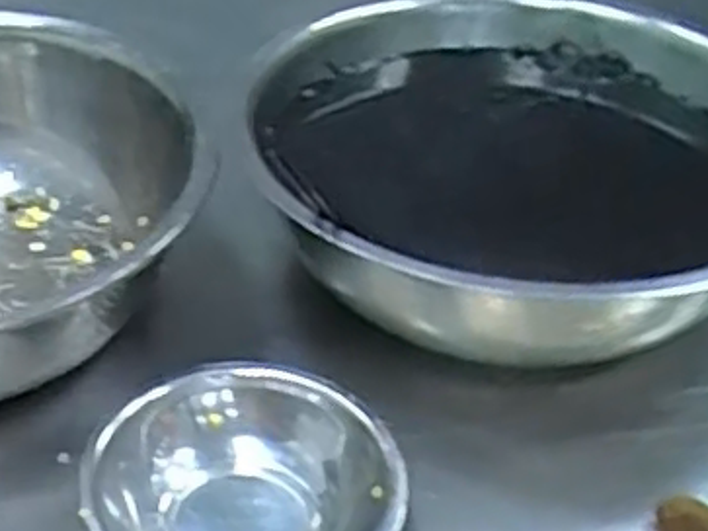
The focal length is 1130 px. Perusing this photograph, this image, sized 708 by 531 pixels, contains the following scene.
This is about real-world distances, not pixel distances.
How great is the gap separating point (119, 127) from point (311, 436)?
0.34 m

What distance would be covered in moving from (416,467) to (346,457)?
62 mm

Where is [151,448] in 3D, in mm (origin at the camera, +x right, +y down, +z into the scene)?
(-109, 98, 596)

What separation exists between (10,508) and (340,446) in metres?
0.19

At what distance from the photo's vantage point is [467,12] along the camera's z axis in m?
0.94

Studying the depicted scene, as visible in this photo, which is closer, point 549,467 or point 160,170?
point 549,467

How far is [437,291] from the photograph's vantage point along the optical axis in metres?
0.67

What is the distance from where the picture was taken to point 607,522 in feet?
2.24

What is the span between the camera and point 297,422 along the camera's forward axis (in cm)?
61.9

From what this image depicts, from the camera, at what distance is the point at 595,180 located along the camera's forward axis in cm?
88.4

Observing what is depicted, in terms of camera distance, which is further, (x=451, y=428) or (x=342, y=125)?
(x=342, y=125)

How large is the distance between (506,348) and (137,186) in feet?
0.96

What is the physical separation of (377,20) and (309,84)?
0.08 metres

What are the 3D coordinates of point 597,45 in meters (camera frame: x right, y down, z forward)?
(0.192, -0.175, 0.950)

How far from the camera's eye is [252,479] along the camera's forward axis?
65.7cm

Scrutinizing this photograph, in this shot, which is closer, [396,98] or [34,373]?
[34,373]

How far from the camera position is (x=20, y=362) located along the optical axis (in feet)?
2.10

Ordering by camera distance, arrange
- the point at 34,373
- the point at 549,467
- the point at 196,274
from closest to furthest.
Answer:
the point at 34,373 → the point at 549,467 → the point at 196,274

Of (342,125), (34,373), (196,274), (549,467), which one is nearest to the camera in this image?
(34,373)

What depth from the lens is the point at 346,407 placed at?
619 millimetres

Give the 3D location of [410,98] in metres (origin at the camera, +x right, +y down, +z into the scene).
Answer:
(0.045, -0.138, 0.964)

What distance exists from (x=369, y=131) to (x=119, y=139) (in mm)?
212

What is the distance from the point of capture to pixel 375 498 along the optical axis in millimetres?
605
